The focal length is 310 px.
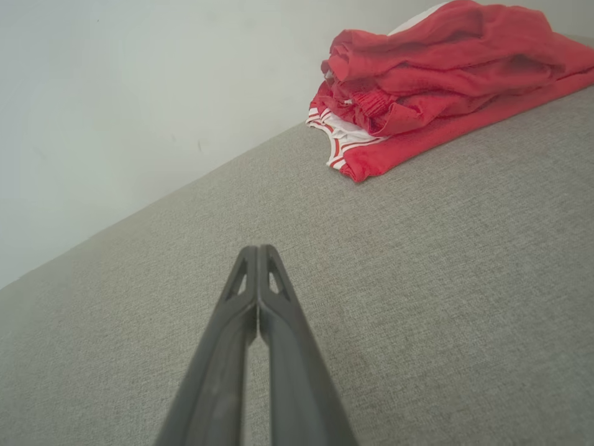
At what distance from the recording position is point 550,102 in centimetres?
24.8

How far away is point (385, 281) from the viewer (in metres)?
0.185

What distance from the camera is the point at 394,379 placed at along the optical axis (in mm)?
145

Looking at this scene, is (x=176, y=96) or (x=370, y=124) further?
(x=176, y=96)

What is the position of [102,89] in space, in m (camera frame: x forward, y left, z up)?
(0.514, 0.334, 0.231)

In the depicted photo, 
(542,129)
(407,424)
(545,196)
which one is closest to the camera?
(407,424)

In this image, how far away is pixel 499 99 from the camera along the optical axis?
255mm

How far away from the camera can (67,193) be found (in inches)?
23.23

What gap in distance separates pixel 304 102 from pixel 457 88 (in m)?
0.382

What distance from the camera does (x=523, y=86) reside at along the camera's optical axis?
235mm

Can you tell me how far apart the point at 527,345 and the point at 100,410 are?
0.255m

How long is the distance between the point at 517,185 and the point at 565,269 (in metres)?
0.066

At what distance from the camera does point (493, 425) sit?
0.398 ft

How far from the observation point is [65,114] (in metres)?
0.521

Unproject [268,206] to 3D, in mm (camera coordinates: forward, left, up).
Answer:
(289, 27, 15)

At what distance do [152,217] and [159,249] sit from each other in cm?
10.4

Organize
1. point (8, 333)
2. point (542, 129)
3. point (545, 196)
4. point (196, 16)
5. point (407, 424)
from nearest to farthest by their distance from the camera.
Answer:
point (407, 424) < point (545, 196) < point (542, 129) < point (8, 333) < point (196, 16)

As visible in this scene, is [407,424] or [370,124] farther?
[370,124]

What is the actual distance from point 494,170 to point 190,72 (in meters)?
0.495

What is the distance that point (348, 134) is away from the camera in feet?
1.019

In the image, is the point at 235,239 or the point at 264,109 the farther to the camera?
the point at 264,109

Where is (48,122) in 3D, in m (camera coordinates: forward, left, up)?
(0.521, 0.447, 0.183)

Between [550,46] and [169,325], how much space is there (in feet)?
1.094
